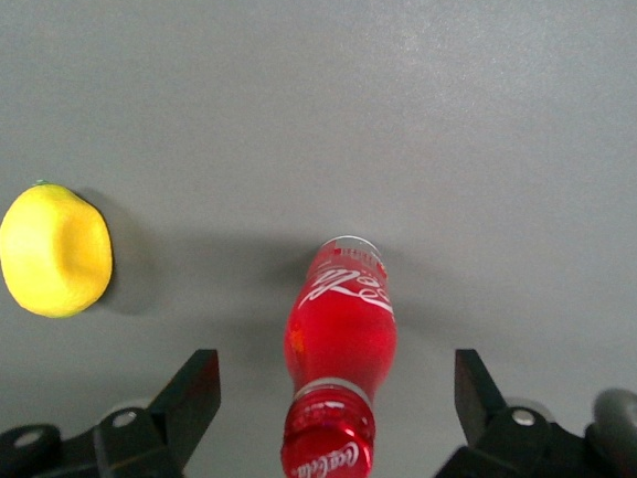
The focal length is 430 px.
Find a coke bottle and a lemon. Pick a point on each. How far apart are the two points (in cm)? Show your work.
Coke bottle: at (337, 373), depth ≈ 14.1 cm
Lemon: at (52, 250), depth ≈ 24.6 cm
Gap across the image ≈ 17.5 cm
Depth gap = 24.6 − 14.1 = 10.5 cm
Distance = √(gap across the image² + depth gap²) = √(17.5² + 10.5²) = 20.4 cm
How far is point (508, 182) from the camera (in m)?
0.288
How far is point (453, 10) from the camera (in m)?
0.270
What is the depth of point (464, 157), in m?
0.285
